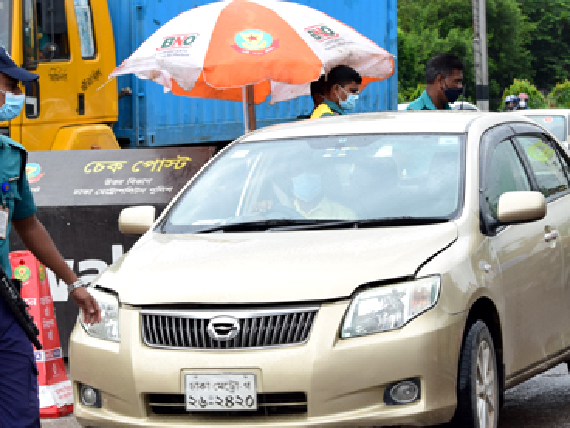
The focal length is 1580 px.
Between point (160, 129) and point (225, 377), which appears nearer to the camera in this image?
point (225, 377)

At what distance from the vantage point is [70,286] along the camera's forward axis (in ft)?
19.1

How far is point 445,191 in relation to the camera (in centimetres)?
726

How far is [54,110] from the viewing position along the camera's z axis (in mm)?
14046

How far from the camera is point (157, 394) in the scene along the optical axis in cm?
639

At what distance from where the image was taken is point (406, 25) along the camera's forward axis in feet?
180

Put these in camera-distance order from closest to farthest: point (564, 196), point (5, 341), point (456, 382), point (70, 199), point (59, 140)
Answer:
point (5, 341) < point (456, 382) < point (564, 196) < point (70, 199) < point (59, 140)

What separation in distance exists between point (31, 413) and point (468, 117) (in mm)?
3330

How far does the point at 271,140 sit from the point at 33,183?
115 inches

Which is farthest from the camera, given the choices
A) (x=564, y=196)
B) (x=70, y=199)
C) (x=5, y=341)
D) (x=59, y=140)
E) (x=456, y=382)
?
(x=59, y=140)

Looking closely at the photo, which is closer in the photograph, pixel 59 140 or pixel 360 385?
pixel 360 385

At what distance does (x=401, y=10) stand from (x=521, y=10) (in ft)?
32.4

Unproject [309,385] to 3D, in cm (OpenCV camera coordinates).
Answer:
(9, 67, 620)

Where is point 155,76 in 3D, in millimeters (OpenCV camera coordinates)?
(-1047, -1110, 12867)

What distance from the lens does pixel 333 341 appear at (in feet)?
20.5

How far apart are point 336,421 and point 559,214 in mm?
2343

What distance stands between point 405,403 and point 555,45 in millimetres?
60884

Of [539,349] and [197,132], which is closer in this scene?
[539,349]

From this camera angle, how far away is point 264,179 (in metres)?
7.64

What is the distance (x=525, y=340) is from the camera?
7.34 m

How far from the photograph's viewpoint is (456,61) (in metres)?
11.1

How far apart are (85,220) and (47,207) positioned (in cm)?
28

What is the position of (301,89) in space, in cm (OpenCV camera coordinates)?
(15, -115, 1456)
